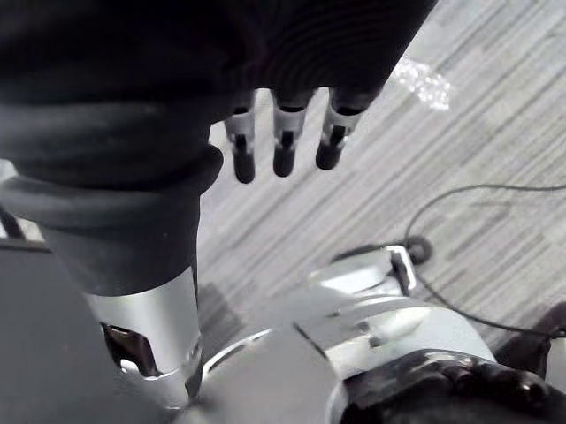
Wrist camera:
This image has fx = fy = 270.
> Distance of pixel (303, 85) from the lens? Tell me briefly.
Approximately 76 mm.
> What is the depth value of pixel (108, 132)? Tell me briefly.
Approximately 42 mm.
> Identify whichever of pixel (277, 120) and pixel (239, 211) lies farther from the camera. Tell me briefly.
Pixel (239, 211) is deeper.
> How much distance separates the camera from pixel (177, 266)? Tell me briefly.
68 mm, roughly.
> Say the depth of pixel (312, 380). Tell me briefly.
Looks like 193 mm.
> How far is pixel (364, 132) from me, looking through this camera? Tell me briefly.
Roughly 602 mm from the viewpoint.
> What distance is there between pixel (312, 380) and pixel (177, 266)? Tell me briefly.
About 171 mm apart.
